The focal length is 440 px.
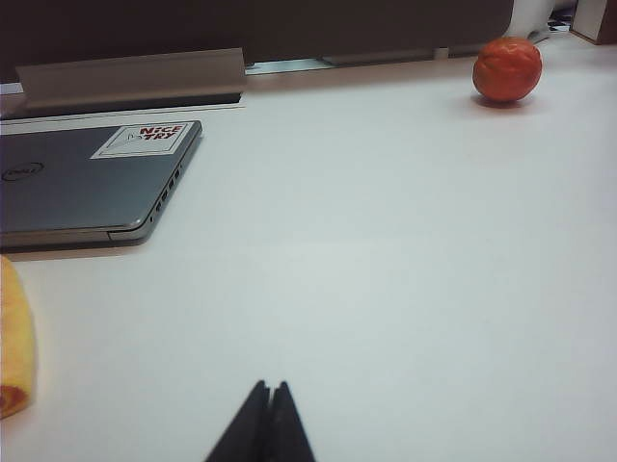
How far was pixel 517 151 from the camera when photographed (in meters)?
0.442

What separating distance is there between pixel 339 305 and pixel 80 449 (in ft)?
0.534

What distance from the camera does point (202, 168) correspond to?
469 mm

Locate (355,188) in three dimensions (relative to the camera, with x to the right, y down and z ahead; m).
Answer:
(0.039, -0.039, 0.411)

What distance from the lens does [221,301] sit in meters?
0.302

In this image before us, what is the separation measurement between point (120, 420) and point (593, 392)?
0.812 ft

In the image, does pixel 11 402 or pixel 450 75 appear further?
pixel 450 75

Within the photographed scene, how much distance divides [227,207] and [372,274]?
0.524 feet

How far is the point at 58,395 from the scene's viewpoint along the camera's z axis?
0.251m

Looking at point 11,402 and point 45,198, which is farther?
point 45,198

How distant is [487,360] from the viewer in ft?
0.809

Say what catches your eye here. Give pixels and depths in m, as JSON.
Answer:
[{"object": "orange fruit", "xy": [506, 70], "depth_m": 0.505}]

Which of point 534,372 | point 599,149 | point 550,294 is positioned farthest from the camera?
point 599,149

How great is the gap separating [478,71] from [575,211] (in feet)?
0.821

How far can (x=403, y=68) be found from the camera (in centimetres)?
69.4

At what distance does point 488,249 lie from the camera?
32.2cm

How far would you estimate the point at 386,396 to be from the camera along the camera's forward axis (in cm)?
23.3

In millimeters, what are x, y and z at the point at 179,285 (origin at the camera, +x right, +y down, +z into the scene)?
(-98, 41, 319)
